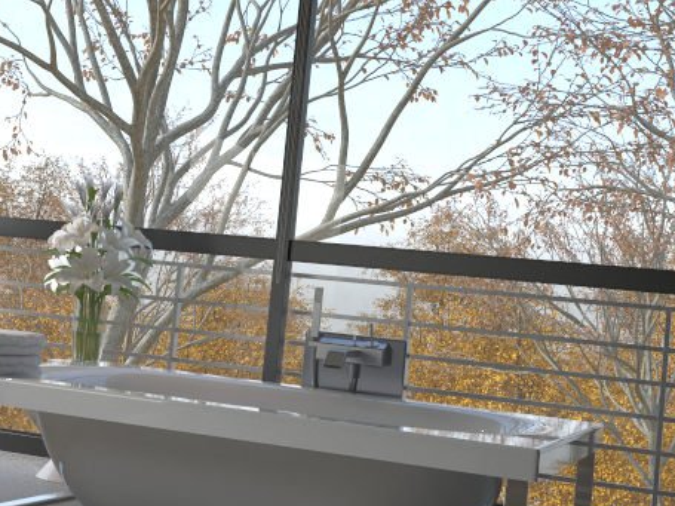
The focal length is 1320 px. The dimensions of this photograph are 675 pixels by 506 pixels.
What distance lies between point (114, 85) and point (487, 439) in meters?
5.27

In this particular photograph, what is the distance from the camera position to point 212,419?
366cm

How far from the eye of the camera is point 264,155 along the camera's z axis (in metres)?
7.65

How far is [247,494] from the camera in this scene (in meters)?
3.91

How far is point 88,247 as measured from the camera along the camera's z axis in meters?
5.33

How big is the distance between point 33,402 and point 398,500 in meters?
1.10

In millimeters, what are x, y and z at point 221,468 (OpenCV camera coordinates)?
(-344, 635, 3903)

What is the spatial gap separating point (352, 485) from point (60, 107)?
5195 millimetres

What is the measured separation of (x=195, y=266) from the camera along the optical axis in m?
9.42

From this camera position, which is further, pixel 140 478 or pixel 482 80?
pixel 482 80

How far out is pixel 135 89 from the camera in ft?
55.6

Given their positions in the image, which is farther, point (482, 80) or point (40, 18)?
point (40, 18)

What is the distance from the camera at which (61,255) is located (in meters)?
5.49

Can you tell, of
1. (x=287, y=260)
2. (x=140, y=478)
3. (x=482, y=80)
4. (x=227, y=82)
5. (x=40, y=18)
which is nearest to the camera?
(x=140, y=478)

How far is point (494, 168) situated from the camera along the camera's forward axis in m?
7.11

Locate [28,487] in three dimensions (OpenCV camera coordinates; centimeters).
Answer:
(-120, 91, 507)

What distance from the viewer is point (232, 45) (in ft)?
26.1

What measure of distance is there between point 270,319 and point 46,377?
4.45 feet

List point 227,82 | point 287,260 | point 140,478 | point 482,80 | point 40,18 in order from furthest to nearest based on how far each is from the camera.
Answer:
1. point 227,82
2. point 40,18
3. point 482,80
4. point 287,260
5. point 140,478

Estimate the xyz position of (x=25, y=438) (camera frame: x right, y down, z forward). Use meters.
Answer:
(-1.43, 0.85, 6.01)

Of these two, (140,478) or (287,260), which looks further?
(287,260)

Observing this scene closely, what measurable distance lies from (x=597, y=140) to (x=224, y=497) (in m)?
3.80

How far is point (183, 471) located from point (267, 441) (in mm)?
459
